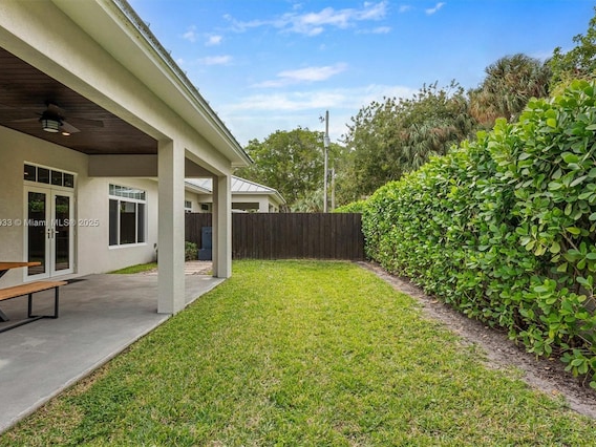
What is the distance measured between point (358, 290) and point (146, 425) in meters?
4.94

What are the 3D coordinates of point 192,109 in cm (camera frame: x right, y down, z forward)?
(-157, -169, 496)

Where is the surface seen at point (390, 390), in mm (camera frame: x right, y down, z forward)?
(776, 1398, 2783)

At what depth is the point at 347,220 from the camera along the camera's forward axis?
12.0 metres

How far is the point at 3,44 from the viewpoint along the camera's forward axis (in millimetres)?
2345

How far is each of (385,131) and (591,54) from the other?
9.78 meters

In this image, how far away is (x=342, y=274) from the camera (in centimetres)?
875

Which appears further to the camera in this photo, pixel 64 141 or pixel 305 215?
pixel 305 215

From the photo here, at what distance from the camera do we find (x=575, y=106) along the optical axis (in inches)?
102

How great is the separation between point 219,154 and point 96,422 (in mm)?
5967

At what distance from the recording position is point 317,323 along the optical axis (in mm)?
4604

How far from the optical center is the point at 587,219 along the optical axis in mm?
2638

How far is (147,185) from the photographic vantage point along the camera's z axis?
1166 centimetres

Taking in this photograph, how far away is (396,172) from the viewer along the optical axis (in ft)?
66.7

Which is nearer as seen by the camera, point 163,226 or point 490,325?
point 490,325

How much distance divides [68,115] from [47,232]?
3.50 m

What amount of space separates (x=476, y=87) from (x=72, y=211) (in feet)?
64.2

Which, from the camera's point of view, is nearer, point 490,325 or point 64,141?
point 490,325

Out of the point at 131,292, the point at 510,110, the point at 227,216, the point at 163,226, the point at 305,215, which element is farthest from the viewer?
the point at 510,110

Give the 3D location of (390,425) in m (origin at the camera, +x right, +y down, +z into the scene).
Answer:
(0.65, 1.41, 2.33)

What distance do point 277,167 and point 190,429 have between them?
31019 mm

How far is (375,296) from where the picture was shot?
20.1 ft

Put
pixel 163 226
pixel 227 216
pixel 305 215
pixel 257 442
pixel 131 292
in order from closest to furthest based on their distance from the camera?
pixel 257 442 < pixel 163 226 < pixel 131 292 < pixel 227 216 < pixel 305 215
